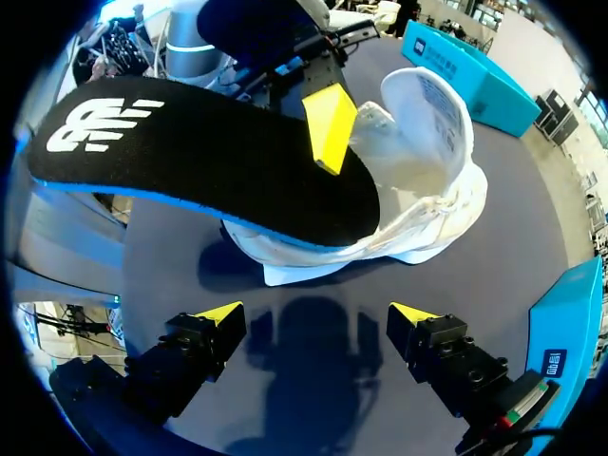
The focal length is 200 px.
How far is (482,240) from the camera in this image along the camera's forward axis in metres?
0.208

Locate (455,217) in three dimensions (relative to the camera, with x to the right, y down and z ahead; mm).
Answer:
(129, -15, 154)

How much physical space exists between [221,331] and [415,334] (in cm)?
8.6

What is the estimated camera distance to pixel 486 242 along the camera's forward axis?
207 millimetres

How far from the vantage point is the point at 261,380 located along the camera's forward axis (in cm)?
15.9

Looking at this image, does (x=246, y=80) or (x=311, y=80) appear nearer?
(x=311, y=80)

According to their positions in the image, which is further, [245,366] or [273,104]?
[245,366]

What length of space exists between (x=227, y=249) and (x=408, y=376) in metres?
0.245

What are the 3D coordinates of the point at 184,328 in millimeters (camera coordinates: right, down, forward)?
(-55, 39, 62)

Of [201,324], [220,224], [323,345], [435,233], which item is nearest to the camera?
[201,324]

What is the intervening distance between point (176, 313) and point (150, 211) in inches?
6.16

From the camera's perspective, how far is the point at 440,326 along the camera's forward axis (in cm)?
6.4

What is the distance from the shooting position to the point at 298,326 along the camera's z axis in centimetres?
18.0

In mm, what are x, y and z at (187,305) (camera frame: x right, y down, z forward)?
(-147, 82, 182)

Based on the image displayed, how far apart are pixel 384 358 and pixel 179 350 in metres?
0.188

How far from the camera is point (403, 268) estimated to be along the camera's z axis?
198mm

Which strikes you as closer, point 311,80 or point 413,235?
point 311,80

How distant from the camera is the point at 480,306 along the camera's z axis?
180mm

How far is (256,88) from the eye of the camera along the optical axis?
0.378 feet

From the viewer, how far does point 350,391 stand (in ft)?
0.512

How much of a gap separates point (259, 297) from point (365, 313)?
10.7 cm

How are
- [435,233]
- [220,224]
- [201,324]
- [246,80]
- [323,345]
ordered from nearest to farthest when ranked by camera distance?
[201,324] → [246,80] → [435,233] → [323,345] → [220,224]

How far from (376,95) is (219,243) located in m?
0.360
